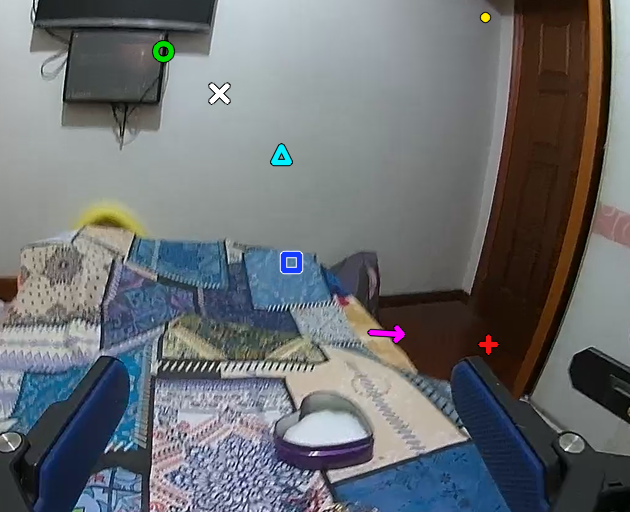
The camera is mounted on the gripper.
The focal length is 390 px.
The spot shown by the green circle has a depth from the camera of 1.25 m.
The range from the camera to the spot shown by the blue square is 1.01 m.
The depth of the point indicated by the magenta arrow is 1.95 m.
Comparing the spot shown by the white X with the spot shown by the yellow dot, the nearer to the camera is the spot shown by the white X.
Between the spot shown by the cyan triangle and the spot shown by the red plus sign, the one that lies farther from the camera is the spot shown by the red plus sign.
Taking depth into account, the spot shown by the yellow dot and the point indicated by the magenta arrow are 1.93 m apart.
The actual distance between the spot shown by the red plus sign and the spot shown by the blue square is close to 1.44 m.
